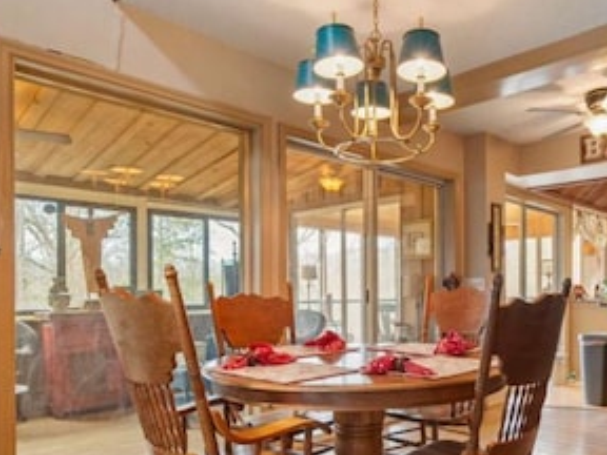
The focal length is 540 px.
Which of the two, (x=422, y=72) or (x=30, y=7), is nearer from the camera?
(x=422, y=72)

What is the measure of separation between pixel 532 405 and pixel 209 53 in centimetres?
267

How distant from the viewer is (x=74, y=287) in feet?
9.83

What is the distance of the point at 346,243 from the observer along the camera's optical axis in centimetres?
429

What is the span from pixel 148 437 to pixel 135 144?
1.85m

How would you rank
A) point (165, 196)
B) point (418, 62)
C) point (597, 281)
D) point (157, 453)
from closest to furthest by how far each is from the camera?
point (157, 453), point (418, 62), point (165, 196), point (597, 281)

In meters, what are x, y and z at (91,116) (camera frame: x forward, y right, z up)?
(3.12, -1.01, 0.52)

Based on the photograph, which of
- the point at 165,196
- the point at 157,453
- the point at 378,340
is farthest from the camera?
the point at 378,340

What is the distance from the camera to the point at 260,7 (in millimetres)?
3071

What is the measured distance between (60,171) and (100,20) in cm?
75

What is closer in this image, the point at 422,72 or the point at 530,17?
the point at 422,72

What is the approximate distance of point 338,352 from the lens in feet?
7.53

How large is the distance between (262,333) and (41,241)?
3.67 feet

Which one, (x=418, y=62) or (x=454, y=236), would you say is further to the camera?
(x=454, y=236)

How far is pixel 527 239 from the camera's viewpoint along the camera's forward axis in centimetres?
660

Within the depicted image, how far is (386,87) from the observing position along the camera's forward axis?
8.45ft

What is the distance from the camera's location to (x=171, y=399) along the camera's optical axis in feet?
5.59

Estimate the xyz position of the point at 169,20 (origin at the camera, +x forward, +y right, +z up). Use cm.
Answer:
(324, -65, 105)

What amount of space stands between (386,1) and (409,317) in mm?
2680

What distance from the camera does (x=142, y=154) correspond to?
327 cm

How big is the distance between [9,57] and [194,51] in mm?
946

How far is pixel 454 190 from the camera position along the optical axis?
479 centimetres

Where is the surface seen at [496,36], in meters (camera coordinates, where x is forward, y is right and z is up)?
(3.14, 1.13, 1.08)
